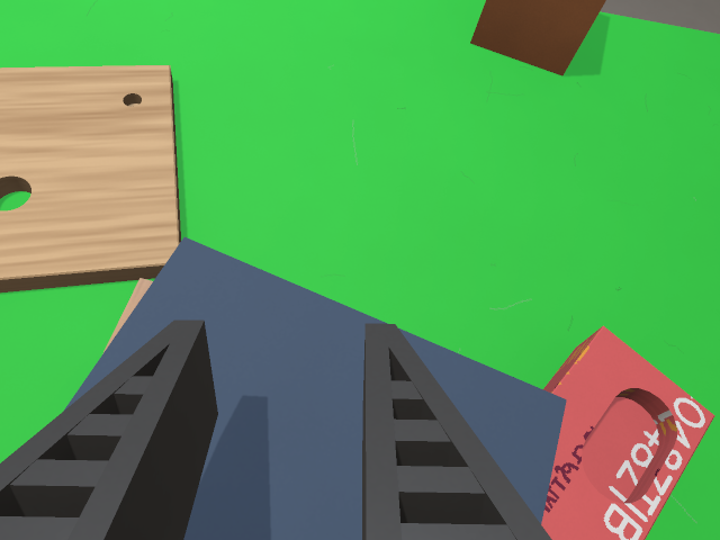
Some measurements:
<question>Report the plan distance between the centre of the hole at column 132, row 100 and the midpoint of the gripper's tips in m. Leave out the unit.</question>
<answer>0.156</answer>
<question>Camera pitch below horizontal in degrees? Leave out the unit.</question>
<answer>59</answer>
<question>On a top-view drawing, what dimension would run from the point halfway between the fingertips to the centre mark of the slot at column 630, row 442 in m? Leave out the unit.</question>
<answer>0.106</answer>
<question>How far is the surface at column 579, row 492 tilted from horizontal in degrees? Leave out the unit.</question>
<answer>0</answer>
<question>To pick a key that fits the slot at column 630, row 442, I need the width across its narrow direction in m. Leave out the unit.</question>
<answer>0.022</answer>
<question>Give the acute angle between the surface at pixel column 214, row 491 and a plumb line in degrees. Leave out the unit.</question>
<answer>90</answer>
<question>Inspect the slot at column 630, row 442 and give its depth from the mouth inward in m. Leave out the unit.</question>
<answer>0.009</answer>
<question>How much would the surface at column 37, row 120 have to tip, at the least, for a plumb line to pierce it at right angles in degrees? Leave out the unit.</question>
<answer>0</answer>
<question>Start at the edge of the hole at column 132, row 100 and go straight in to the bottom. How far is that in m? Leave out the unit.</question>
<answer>0.005</answer>
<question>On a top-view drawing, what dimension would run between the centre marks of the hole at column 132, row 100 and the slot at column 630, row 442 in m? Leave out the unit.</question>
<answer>0.215</answer>
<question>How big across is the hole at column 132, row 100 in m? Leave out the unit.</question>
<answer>0.007</answer>
